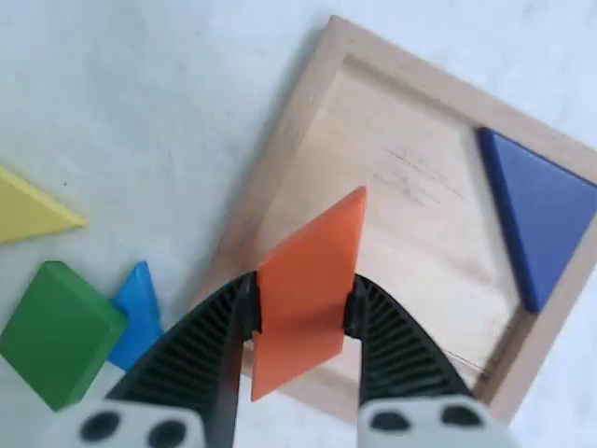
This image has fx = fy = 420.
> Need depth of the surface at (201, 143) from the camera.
6 in
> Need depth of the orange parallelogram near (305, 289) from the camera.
5 in
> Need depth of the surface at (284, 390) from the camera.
6 in
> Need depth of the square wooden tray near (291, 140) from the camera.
6 in
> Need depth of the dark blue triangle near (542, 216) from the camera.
6 in
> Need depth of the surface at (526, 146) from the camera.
6 in
